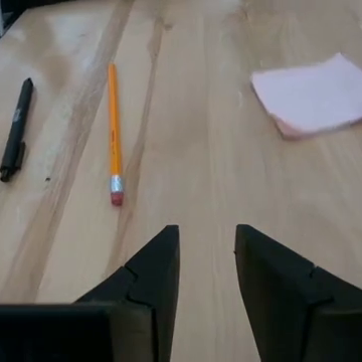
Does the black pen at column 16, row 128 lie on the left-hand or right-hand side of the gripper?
Left
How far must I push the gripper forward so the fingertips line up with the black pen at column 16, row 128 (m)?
Roughly 0.171 m
